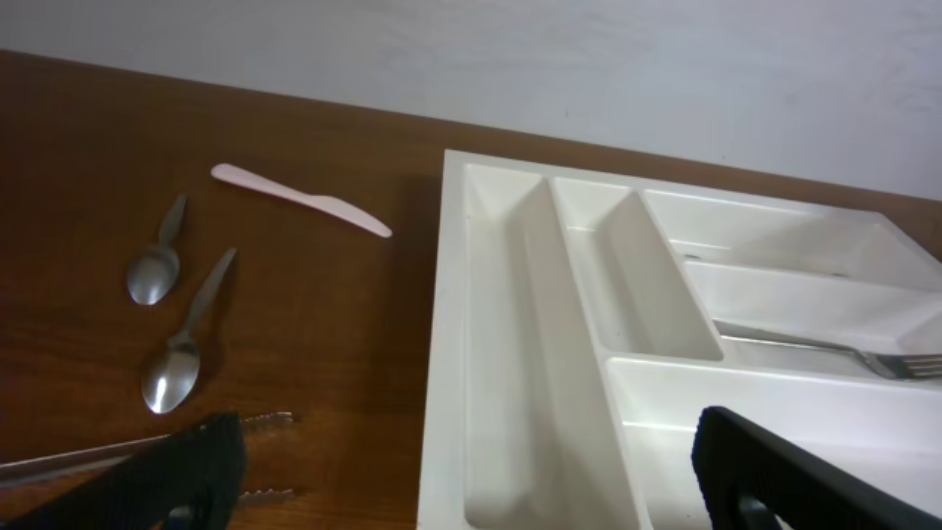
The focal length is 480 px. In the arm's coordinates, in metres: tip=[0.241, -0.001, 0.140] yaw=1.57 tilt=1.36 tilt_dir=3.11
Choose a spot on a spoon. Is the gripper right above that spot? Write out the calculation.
Spoon: at (168, 380)
Where the gripper would land: below the picture
Gap right in the picture: about -0.139 m
Gap up in the picture: about 0.103 m
Picture right, in the arm's axes = (cos(yaw), sin(yaw)) = (cos(1.57), sin(1.57)) = (0.001, 1.000)
Picture up, in the arm's axes = (-sin(yaw), cos(yaw)) = (-1.000, 0.001)
Move = gap right * picture right + gap up * picture up = -0.139 * (0.001, 1.000) + 0.103 * (-1.000, 0.001) = (-0.103, -0.139) m
Target = tip + move = (0.241, -0.001) + (-0.103, -0.139) = (0.138, -0.140) m
Distance to move = sqrt((-0.103)^2 + (-0.139)^2) = 0.173 m
Lined up (within 0.02 m)? 0.173 >= 0.02, so no
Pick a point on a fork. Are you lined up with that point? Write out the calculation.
Fork: at (894, 367)
Where the gripper would land: below the picture
Gap right in the picture: about 0.360 m
Gap up in the picture: about 0.189 m
Picture right, in the arm's axes = (cos(yaw), sin(yaw)) = (cos(1.57), sin(1.57)) = (0.001, 1.000)
Picture up, in the arm's axes = (-sin(yaw), cos(yaw)) = (-1.000, 0.001)
Move = gap right * picture right + gap up * picture up = 0.360 * (0.001, 1.000) + 0.189 * (-1.000, 0.001) = (-0.189, 0.360) m
Target = tip + move = (0.241, -0.001) + (-0.189, 0.360) = (0.052, 0.359) m
Distance to move = sqrt((-0.189)^2 + 0.360^2) = 0.407 m
Lined up (within 0.02 m)? 0.407 >= 0.02, so no
